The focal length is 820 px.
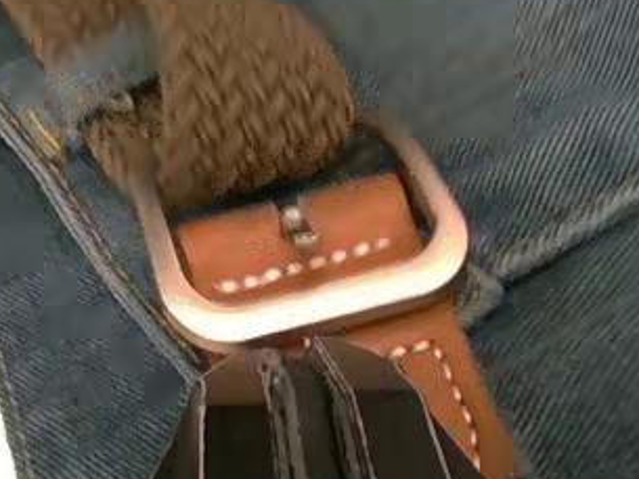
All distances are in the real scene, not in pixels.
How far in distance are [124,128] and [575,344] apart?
0.073m

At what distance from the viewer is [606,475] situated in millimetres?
95

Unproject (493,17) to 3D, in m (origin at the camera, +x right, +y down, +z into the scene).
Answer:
(0.028, -0.036, 0.139)

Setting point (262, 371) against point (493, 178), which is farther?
point (493, 178)

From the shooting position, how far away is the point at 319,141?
122mm

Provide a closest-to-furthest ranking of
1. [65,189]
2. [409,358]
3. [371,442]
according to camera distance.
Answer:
[371,442] → [409,358] → [65,189]

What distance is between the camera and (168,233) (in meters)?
0.113

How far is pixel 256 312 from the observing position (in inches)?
4.07

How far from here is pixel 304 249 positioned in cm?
10.9

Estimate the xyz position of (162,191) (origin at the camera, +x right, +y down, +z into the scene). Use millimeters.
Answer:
(-23, -7, 117)

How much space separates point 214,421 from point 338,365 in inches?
0.65

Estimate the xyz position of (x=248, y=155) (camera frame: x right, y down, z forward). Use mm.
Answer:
(-10, -12, 118)

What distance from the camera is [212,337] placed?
0.338 ft

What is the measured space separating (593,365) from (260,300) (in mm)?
42

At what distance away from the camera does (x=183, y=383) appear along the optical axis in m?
0.115

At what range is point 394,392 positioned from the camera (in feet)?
0.251

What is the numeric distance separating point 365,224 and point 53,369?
0.054 m

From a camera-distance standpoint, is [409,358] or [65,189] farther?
[65,189]

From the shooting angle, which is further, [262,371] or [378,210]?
[378,210]

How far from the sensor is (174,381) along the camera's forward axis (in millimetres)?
115

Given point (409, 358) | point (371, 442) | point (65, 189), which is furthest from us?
point (65, 189)

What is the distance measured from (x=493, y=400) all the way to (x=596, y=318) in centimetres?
1.6
